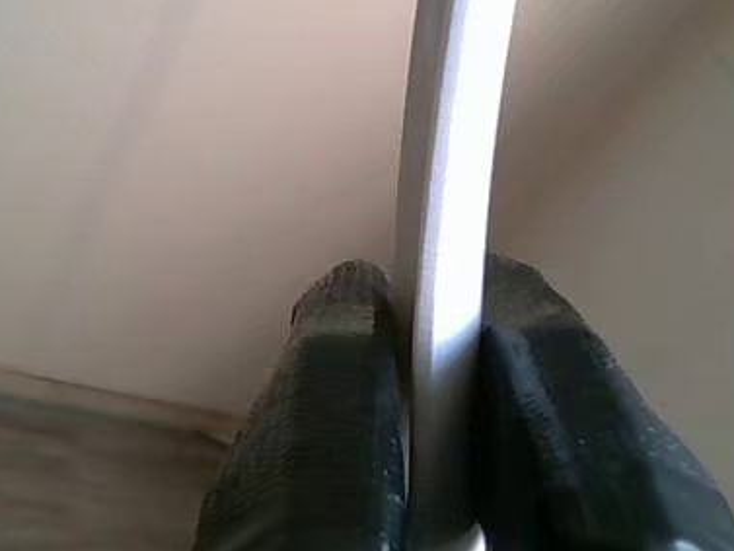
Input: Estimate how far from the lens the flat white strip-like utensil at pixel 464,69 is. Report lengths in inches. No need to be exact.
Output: Maybe 3 inches.
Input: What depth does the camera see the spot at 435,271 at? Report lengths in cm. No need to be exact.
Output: It's roughly 7 centimeters from the lens.
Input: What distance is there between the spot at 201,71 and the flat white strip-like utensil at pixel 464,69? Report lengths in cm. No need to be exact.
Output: It comes to 59 centimeters.
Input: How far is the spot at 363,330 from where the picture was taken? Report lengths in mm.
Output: It's about 73 millimeters away.
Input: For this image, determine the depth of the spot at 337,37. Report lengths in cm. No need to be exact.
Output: Maybe 62 centimeters.
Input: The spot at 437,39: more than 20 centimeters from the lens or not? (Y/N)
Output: N
